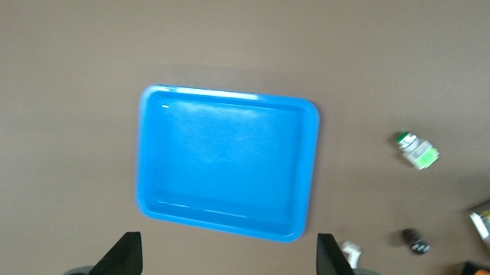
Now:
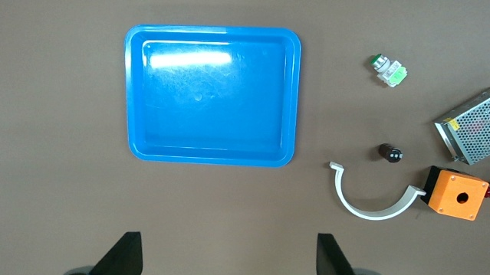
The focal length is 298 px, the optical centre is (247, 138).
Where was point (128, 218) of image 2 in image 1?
hidden
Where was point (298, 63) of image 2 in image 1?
[315, 135]
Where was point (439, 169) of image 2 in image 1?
[474, 268]
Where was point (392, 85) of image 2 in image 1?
[419, 167]
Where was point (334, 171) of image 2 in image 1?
[349, 252]
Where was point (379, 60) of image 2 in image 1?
[407, 139]
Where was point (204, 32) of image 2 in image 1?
[219, 96]
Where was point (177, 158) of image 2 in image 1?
[181, 220]
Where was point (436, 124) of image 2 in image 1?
[473, 215]
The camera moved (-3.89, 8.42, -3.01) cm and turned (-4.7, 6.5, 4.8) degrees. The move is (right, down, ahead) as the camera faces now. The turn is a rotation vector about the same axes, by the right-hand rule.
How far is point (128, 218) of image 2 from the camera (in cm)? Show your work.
In image 1: hidden, so can't triangulate
Depth: about 66.0 cm
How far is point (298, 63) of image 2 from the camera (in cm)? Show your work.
In image 1: (315, 135)
Lens distortion: small
Corrected for the turn = (315, 135) rotated by (4.7, -6.5, -4.8) degrees = (279, 107)
Disparity in y = 107 - 63 = 44 px
Pixels from centre = 107 - 138 = -31 px
Depth = (focal length * move down - pixels from centre * move ahead) / disparity = (298 * 8.42 - (-31) * (-3.01)) / 44 = (2509.16 - 93.31) / 44 = 2415.85 / 44 = 54.9 cm
